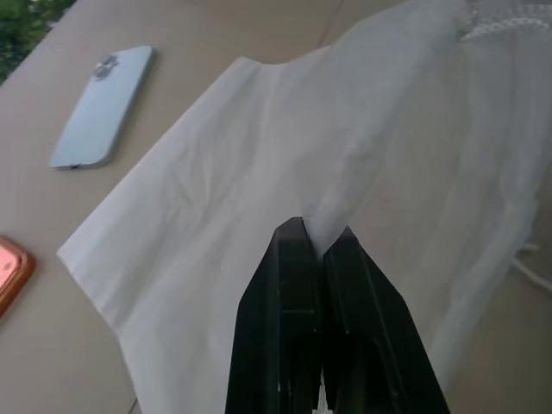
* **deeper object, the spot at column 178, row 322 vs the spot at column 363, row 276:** spot at column 178, row 322
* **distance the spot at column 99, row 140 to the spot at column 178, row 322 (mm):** 216
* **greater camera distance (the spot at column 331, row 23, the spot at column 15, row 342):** spot at column 331, row 23
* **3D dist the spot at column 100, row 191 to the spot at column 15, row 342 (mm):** 132
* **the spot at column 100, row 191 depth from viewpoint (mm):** 305
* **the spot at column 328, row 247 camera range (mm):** 73
